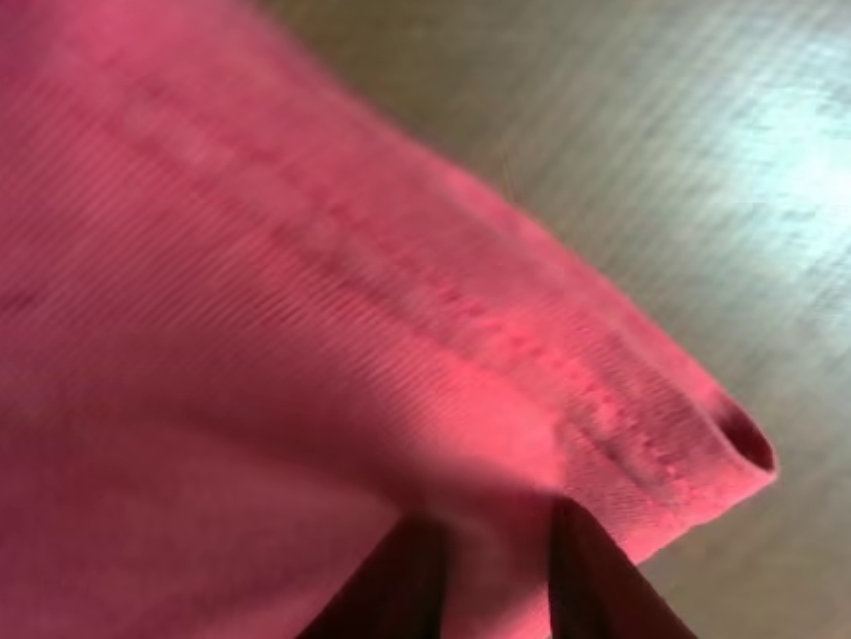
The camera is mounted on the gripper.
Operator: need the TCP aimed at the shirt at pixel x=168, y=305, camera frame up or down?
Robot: Up.
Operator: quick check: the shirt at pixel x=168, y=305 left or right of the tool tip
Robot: Left.
